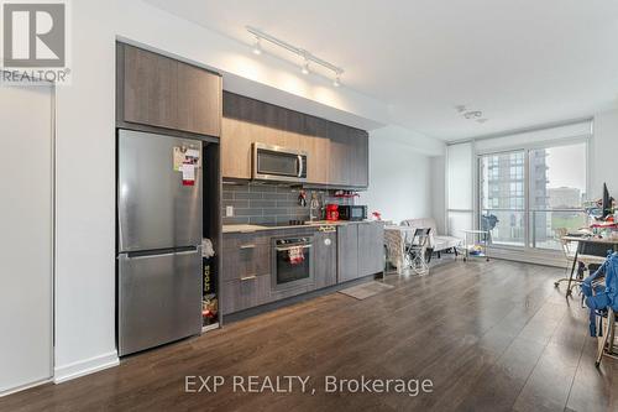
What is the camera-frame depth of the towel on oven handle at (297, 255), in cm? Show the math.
Opposite edges: (296, 246), (296, 264)
Physical size parallel to the image plane ≈ 22.4 cm
Apparent size = 264 - 246 = 18 px
Focal length ≈ 280 px
Distance = focal length * physical size / apparent size = 280 * 22.4 / 18 = 348.4 cm
